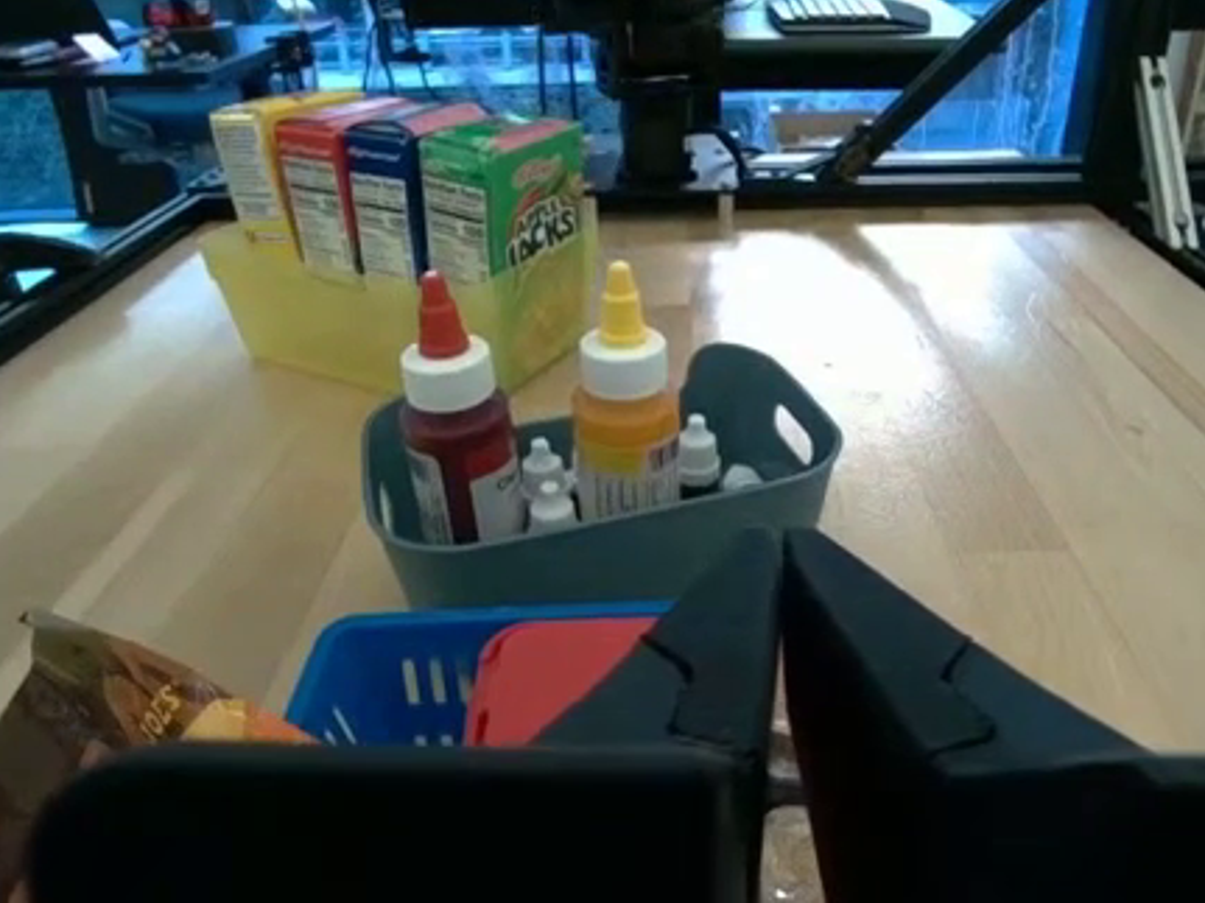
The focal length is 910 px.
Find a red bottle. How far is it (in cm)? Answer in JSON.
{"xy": [459, 412], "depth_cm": 27.7}
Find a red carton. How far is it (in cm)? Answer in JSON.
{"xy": [308, 135], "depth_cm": 44.1}
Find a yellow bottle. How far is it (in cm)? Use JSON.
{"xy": [627, 403], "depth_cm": 28.4}
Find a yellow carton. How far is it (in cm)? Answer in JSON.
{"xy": [247, 118], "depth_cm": 46.0}
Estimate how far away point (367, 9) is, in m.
1.117
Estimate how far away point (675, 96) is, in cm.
68.4
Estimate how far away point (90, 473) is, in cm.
39.9
